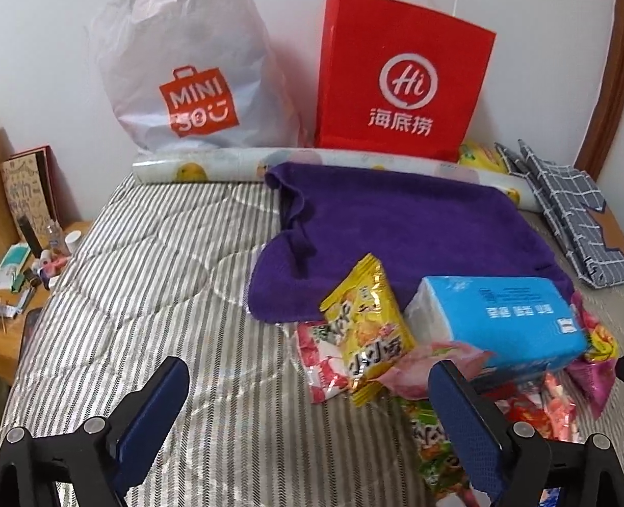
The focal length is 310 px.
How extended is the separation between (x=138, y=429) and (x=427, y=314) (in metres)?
0.204

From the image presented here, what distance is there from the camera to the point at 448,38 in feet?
1.066

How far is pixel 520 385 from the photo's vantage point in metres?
0.205

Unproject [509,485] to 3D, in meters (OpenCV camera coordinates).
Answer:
(0.045, 0.051, 0.045)

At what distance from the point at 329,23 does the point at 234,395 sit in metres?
0.459

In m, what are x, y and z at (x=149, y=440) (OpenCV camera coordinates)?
(-0.047, 0.053, 0.070)

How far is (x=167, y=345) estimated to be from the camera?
0.220 m

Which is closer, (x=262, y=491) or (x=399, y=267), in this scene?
(x=262, y=491)

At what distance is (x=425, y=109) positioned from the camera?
40.4cm

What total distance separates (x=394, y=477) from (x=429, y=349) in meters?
0.091

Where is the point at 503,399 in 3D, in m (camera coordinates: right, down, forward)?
(0.142, 0.104, 0.181)

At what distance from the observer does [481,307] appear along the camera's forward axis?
0.203 meters

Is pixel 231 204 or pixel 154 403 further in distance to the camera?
pixel 231 204

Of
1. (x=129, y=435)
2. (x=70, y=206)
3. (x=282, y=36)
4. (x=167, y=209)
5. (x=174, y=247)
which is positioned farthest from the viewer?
(x=70, y=206)

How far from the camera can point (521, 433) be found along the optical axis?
2.39 inches

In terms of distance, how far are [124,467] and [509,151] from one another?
69.0cm

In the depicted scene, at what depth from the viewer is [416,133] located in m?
0.430

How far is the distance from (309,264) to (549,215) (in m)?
0.424

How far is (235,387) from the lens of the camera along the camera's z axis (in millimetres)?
203

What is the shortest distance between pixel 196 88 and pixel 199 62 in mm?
38

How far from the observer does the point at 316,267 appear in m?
0.295

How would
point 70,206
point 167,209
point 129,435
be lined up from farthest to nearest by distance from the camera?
point 70,206 → point 167,209 → point 129,435

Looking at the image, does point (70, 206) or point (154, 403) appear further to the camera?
point (70, 206)
